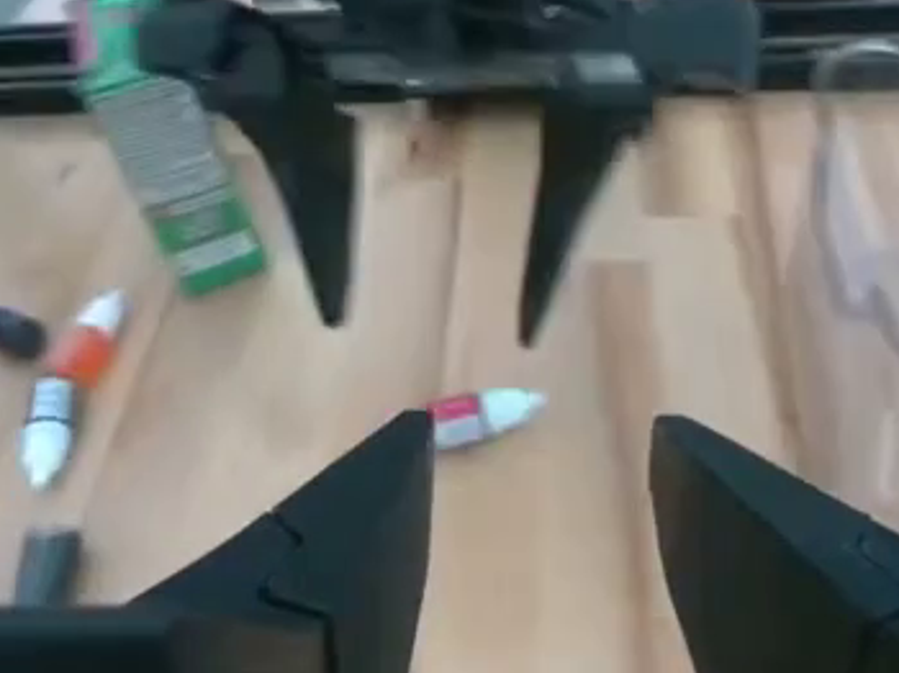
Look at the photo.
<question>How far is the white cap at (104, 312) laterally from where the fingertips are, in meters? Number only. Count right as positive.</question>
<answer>-0.186</answer>
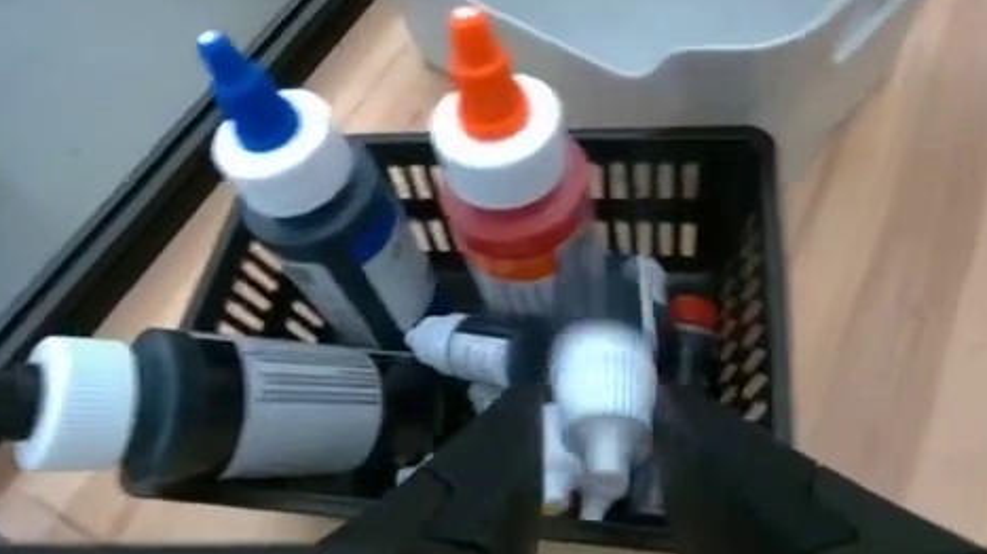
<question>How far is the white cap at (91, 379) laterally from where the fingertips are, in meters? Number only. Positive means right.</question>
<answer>-0.099</answer>
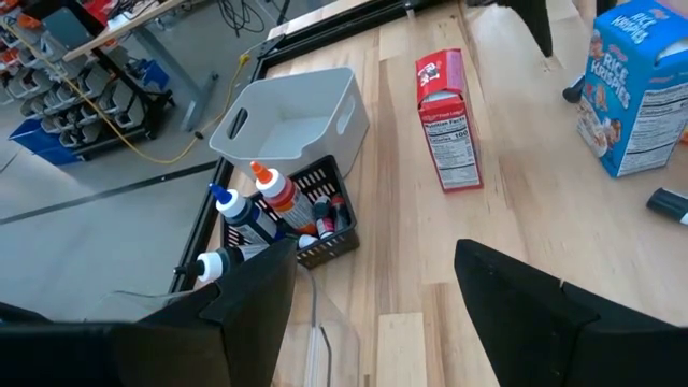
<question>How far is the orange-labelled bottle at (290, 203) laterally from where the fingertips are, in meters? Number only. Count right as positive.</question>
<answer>-0.070</answer>
